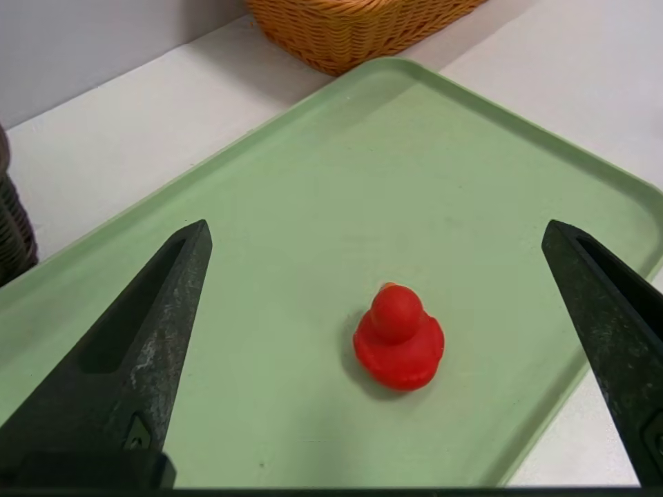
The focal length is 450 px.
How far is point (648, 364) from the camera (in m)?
0.078
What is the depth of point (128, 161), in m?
0.340
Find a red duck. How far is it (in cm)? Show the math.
Position in the image: (398, 338)
Endpoints: (380, 383), (420, 302)
Span in pixels = sqrt((420 - 380)**2 + (383 - 302)**2) = 90 px
True span ~ 4.5 cm
Distance = focal length * true span / span in pixels = 450 * 4.5 / 90 = 22.5 cm
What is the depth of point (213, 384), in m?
0.236
